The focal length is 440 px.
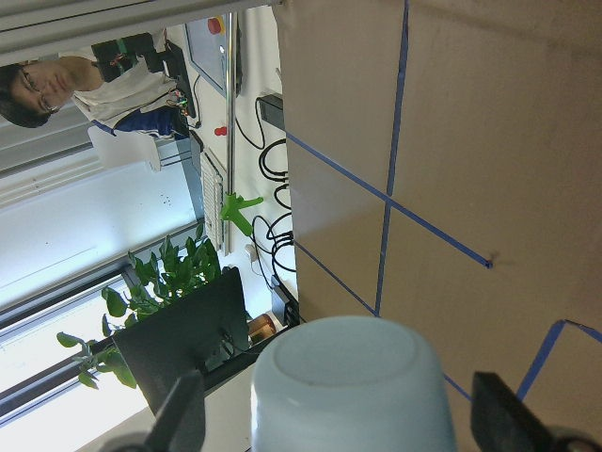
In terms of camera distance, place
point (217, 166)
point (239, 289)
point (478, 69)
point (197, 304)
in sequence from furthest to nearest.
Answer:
point (217, 166) > point (239, 289) > point (197, 304) > point (478, 69)

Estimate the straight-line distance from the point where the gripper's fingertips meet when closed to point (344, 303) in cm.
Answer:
66.3

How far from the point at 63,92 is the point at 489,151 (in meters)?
1.351

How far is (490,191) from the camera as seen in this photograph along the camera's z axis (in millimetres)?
438

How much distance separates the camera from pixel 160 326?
1.001m

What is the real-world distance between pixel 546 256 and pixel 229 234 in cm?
115.5

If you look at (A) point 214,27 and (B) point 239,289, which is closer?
(A) point 214,27

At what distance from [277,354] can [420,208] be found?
16.75 inches

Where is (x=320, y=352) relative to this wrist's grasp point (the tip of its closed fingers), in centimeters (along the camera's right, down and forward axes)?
(-0.6, -1.8, -2.3)

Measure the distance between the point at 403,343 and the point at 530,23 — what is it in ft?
1.045

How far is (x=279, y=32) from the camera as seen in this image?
24.33 inches

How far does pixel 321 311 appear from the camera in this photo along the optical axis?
921mm

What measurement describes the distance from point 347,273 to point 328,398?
2.110ft

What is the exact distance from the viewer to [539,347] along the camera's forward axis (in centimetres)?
47.1

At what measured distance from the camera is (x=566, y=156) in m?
0.361

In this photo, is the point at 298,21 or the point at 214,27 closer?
the point at 298,21

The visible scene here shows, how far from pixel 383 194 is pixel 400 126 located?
4.24 inches

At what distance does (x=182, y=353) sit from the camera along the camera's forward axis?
1102 millimetres

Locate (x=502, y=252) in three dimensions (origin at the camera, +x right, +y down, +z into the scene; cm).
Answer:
(20.9, 2.8, 45.9)

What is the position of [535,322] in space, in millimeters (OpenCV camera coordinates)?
(246, 102, 461)

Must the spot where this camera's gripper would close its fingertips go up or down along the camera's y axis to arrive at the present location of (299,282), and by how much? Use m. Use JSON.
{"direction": "down", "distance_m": 0.066}

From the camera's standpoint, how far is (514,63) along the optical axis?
363 millimetres

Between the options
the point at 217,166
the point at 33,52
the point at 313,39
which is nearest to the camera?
the point at 33,52

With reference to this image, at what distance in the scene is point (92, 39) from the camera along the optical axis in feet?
1.499

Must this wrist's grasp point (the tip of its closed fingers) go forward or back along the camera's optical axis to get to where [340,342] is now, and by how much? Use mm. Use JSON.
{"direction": "back", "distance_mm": 20}

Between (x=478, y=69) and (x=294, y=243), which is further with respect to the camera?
(x=294, y=243)

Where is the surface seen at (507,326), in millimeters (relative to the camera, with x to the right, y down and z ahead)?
(233, 114, 497)
